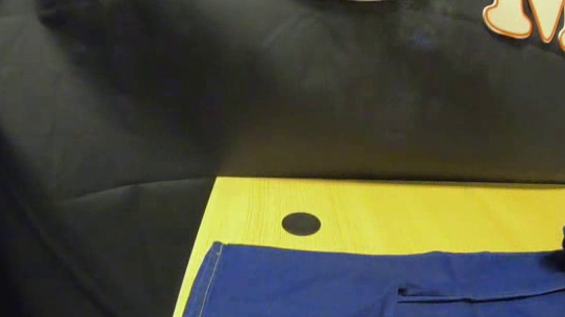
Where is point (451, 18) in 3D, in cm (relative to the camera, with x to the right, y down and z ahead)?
(24.5, -24.5, 41.1)

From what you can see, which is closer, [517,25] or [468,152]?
[517,25]

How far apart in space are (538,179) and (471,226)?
0.291 metres

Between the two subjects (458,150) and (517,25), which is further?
(458,150)

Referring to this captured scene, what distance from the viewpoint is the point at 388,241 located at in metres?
0.430

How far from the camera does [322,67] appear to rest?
46.6cm

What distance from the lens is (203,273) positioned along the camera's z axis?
1.191 ft

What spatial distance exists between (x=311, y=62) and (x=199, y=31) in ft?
0.549

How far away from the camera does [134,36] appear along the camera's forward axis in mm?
423

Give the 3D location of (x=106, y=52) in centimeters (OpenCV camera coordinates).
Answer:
(-26.0, -18.7, 42.8)

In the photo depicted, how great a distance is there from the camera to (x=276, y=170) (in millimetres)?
585

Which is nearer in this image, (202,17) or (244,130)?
(202,17)

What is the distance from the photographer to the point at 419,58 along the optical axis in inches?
17.73

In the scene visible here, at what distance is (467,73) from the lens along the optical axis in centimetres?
45.7

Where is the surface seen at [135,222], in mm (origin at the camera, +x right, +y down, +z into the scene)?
(-277, 132, 572)

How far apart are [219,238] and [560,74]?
68.2 centimetres

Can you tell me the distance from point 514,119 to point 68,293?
2.945ft

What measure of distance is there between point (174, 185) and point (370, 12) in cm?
45.3

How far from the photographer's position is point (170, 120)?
1.668 ft

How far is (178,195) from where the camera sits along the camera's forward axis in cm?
57.7

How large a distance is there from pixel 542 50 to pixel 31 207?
0.962m
